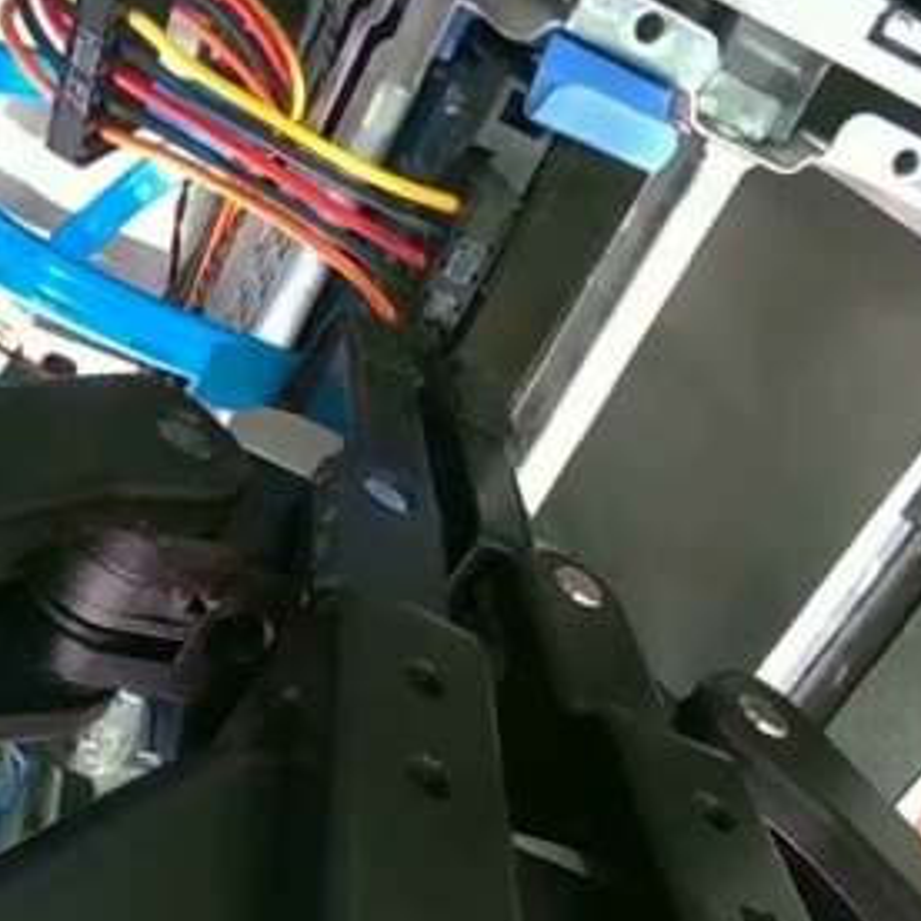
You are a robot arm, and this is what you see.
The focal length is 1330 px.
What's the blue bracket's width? 1.0 centimetres or so.
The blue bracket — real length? Around 1.7 centimetres, longest side.
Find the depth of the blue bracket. About 14.9 centimetres.
